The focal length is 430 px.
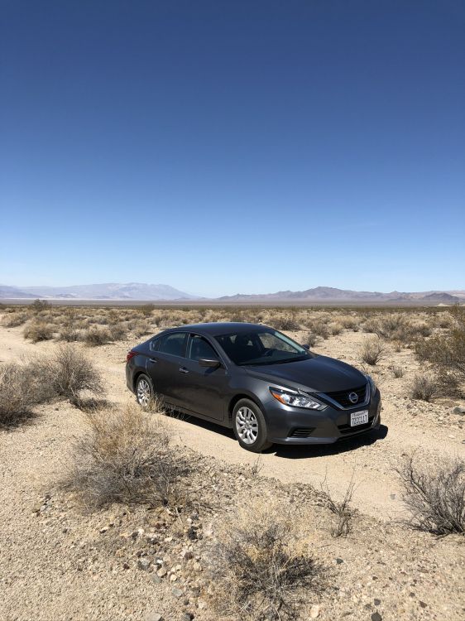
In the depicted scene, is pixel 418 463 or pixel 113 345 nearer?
pixel 418 463

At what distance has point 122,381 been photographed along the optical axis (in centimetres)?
1038

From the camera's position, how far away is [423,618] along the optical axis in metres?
2.64

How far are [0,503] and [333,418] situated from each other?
3.69 meters

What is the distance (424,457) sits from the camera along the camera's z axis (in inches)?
216

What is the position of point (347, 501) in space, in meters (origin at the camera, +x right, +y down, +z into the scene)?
(1.03, 1.71, 3.88)

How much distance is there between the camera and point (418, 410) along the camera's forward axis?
24.6 ft

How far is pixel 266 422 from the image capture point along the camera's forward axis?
5.36 m

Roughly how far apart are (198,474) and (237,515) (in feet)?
3.22

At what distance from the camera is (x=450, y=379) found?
8.62 metres

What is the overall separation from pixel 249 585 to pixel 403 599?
0.99 meters

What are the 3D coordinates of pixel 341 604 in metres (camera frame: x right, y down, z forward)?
(0.70, 1.89, 2.79)

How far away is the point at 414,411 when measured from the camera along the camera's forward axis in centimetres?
746

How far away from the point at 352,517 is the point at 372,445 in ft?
7.16

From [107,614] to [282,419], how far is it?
287 cm

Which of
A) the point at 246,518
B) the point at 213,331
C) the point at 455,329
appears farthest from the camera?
the point at 455,329

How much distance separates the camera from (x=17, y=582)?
3.17 m

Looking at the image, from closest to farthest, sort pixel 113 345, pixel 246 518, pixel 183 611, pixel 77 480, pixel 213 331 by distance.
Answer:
pixel 183 611
pixel 246 518
pixel 77 480
pixel 213 331
pixel 113 345

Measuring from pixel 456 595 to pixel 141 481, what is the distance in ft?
8.98

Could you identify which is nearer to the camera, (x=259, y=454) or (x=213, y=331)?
(x=259, y=454)

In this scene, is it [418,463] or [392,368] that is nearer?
[418,463]

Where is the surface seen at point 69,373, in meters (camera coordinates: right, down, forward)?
(-3.18, 1.22, 8.43)

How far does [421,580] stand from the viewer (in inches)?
116
